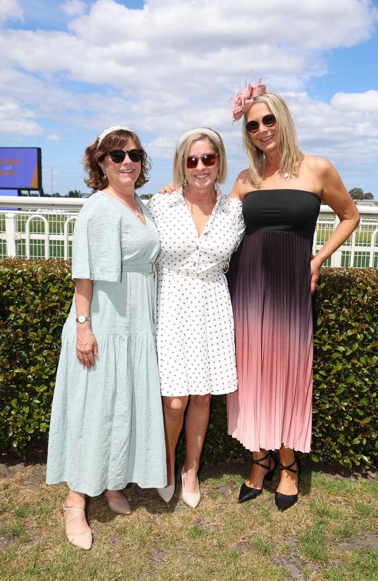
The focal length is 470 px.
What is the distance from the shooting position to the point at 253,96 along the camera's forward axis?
307 cm

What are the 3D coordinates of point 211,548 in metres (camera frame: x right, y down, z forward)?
(0.14, 1.59, 2.88)

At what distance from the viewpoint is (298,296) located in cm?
309

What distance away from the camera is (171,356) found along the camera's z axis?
298cm

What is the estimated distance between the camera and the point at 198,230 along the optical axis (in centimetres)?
305

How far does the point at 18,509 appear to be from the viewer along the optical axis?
3.20 meters

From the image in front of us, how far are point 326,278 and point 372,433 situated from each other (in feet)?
4.16

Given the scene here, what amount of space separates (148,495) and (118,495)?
10.3 inches

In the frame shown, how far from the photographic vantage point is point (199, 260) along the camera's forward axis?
300 centimetres

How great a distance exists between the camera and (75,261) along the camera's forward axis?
107 inches

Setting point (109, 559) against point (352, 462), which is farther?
point (352, 462)

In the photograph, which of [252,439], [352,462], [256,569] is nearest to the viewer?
[256,569]

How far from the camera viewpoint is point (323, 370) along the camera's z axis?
352cm

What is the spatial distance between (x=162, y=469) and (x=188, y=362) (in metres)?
0.70

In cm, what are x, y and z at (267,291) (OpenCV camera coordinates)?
(51, 1, 309)

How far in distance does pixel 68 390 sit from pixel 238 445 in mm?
1582

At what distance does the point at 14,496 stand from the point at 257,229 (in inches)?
101

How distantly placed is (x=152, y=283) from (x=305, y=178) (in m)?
1.21

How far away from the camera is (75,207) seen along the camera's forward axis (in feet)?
21.2

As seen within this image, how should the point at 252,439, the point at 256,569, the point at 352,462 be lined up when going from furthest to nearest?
the point at 352,462
the point at 252,439
the point at 256,569

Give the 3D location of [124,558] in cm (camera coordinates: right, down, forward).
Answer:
(-38, 158, 277)

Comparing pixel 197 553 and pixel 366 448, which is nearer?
pixel 197 553

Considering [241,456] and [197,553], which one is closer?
[197,553]
